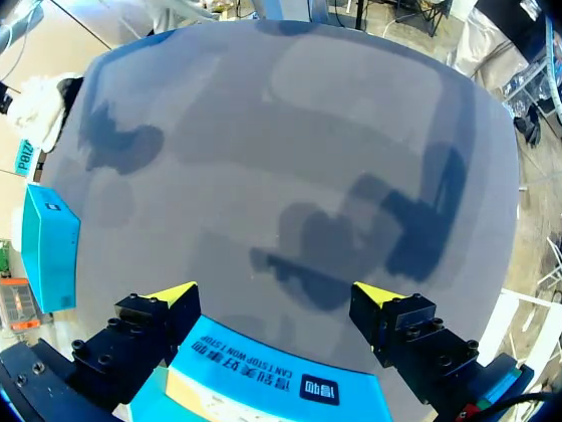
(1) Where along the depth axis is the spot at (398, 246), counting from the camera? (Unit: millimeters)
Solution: 277 mm.
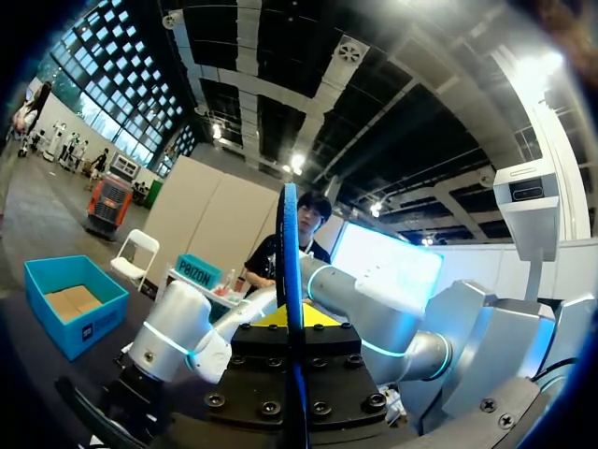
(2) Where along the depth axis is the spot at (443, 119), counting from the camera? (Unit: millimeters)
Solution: 2861 mm.
